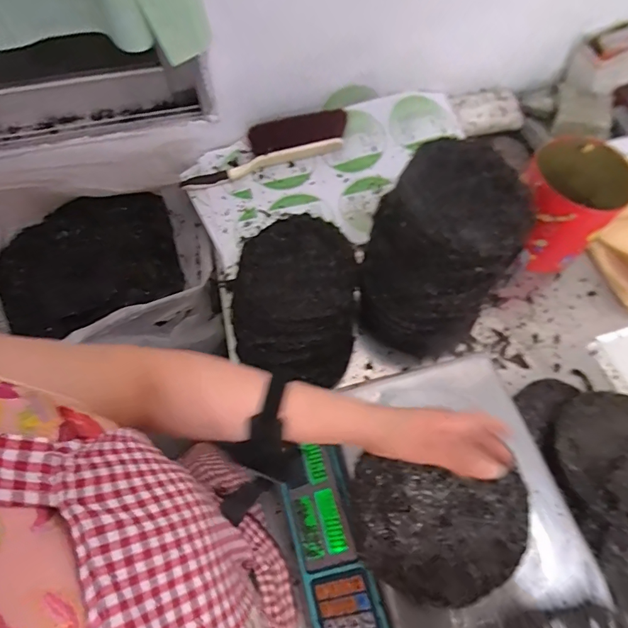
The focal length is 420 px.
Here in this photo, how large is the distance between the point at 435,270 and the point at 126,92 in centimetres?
70.3

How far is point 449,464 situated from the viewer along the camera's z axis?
1.147 ft

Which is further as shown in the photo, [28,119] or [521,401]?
[28,119]

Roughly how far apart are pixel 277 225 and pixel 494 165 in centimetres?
35.1

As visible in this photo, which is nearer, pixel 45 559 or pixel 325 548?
pixel 45 559

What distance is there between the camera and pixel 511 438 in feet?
1.703

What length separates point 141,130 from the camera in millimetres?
862

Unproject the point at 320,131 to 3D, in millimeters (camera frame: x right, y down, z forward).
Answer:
(14, -374, 868)

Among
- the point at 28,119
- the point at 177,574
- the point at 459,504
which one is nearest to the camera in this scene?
the point at 177,574

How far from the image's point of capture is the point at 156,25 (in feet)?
2.254

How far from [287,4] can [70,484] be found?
2.630 feet

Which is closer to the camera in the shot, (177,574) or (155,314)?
(177,574)

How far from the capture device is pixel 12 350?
27.3cm

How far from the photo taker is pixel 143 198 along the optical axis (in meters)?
0.967

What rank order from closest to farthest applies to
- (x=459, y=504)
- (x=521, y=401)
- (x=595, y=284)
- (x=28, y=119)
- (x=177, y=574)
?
(x=177, y=574) < (x=459, y=504) < (x=521, y=401) < (x=595, y=284) < (x=28, y=119)

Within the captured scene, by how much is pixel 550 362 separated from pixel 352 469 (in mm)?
450

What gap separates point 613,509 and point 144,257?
984 millimetres

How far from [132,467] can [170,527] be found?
0.039 metres

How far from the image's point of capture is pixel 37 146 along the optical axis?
0.882 meters

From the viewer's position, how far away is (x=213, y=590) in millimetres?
232

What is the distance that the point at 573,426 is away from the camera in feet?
2.135

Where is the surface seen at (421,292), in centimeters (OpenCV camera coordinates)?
(15.7, -3.2, 61.9)

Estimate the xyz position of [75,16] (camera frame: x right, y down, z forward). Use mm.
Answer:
(-364, -453, 644)
